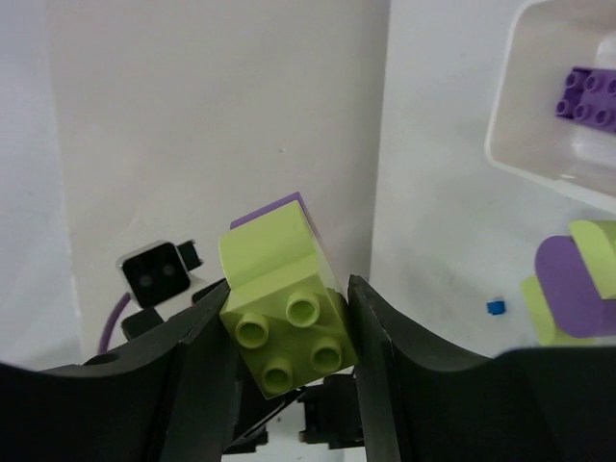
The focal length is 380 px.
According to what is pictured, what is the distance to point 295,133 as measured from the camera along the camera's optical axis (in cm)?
69.4

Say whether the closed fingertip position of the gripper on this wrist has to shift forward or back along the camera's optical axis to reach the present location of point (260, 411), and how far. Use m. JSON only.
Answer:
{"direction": "forward", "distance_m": 0.076}

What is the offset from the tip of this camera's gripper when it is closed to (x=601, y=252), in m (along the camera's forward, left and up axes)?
(0.054, -0.162, 0.009)

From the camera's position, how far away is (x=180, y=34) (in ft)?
2.042

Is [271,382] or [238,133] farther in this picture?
[238,133]

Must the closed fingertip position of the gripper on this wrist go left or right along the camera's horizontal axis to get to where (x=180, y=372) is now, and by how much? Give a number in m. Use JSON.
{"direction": "left", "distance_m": 0.021}

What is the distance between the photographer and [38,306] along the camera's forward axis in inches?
27.43

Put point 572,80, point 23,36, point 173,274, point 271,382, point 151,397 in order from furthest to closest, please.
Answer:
point 23,36 > point 173,274 > point 572,80 > point 271,382 > point 151,397

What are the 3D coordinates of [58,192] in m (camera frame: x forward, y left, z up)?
(0.651, 0.435, 0.072)

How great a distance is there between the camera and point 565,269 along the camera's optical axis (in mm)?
226

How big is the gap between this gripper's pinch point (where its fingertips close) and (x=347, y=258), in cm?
63.9

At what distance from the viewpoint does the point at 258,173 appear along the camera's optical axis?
0.705 m

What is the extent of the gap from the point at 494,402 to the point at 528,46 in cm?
25.8

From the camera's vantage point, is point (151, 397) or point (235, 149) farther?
point (235, 149)

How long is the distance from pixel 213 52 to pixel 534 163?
0.566 meters

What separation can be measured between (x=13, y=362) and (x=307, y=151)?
68.6 centimetres

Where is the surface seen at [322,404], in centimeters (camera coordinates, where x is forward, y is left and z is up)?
(46.4, -1.6, -20.9)

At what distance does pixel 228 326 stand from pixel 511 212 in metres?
0.288

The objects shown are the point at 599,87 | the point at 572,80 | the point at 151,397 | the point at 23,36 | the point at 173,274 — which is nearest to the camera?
the point at 151,397

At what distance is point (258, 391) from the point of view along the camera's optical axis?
0.231 meters

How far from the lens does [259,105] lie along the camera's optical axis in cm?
67.1

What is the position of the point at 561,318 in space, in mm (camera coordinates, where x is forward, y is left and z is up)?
(230, -154, -51)

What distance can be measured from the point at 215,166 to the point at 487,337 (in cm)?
52.5

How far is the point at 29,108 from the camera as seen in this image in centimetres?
61.0

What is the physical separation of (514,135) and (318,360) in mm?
218

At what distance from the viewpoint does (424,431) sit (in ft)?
0.192
